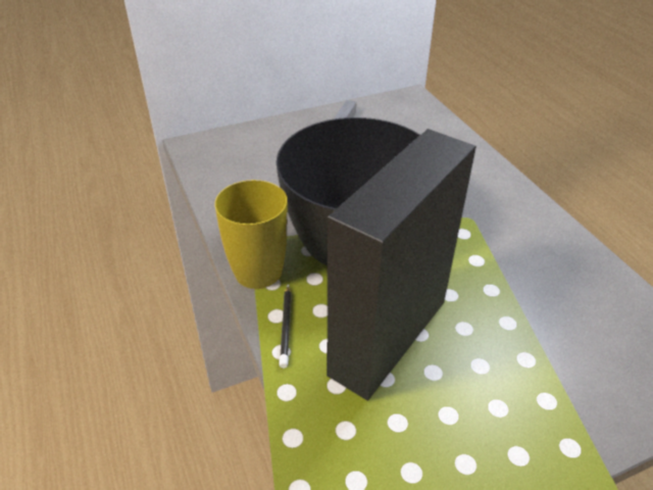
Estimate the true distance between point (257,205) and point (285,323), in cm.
16.1
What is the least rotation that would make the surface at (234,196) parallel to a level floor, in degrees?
89
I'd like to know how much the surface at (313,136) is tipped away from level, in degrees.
85
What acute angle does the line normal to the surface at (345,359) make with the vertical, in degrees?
90
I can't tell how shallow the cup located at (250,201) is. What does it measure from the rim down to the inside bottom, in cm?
11.6
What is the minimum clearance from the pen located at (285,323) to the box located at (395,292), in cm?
4.6
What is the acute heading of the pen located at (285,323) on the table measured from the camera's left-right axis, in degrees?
90
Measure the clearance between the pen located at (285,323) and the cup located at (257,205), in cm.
1.7
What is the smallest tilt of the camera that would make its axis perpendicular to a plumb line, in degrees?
42
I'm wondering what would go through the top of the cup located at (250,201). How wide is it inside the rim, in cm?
8.5
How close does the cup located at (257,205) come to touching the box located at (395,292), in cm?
13.0
